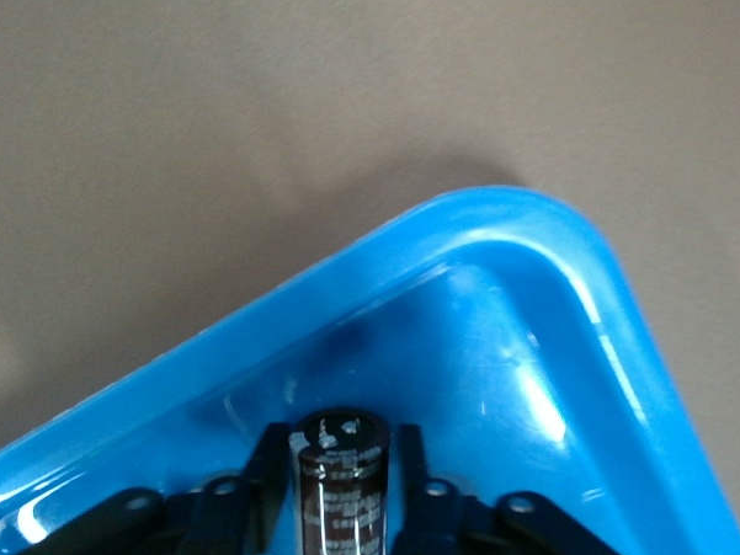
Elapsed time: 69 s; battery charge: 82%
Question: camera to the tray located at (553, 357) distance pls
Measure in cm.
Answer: 14.1

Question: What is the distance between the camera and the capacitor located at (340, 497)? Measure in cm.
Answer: 13.2

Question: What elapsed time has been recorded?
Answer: 69 s

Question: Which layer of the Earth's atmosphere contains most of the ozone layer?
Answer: The stratosphere contains most of the ozone layer.

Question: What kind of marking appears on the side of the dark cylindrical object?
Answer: Small, light-coloured printed text

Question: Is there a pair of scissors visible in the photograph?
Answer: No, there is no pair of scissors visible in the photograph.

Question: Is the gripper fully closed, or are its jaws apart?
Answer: Its jaws are apart

